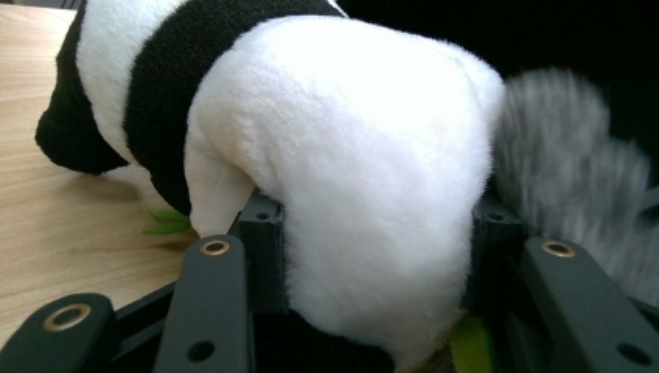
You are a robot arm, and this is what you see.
the surface at (406,341)/the surface at (6,95) farther from lens: surface at (6,95)
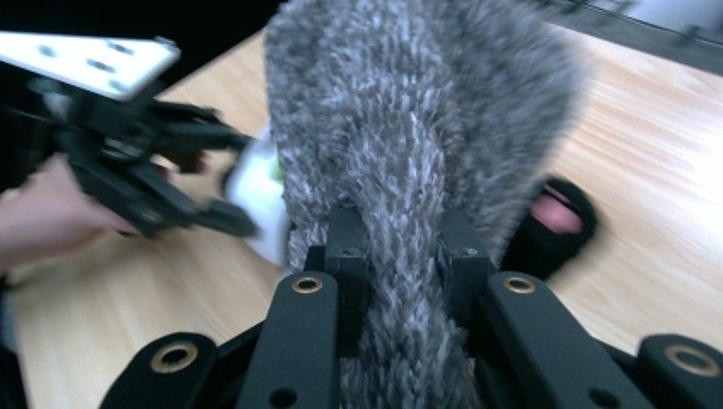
the surface at (144,108)/the surface at (360,210) farther from lens: surface at (144,108)
